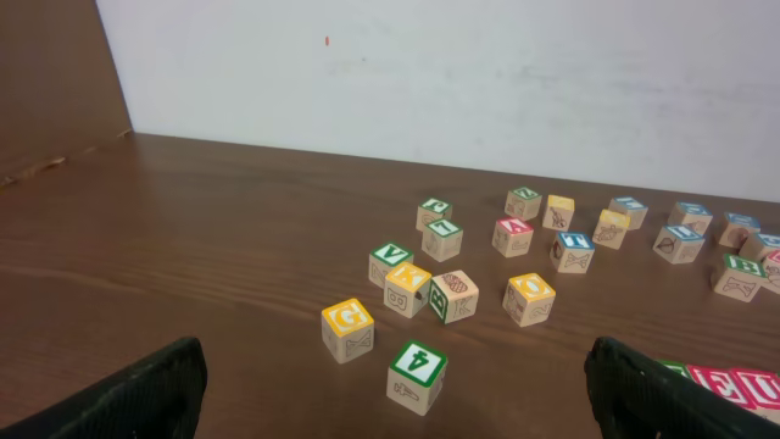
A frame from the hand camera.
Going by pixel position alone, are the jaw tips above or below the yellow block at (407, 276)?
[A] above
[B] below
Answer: [B]
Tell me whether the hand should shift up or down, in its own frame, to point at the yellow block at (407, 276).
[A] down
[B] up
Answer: [A]
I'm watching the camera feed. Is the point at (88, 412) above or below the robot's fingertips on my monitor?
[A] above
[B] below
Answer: [B]
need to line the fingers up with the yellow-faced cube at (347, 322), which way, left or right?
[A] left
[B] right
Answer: [A]
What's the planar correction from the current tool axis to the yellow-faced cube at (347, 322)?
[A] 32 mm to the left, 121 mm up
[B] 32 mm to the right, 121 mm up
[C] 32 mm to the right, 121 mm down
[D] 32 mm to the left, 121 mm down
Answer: [D]
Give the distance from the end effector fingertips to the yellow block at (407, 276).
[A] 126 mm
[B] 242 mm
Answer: [B]
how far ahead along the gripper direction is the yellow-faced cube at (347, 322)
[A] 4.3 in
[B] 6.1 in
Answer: [B]
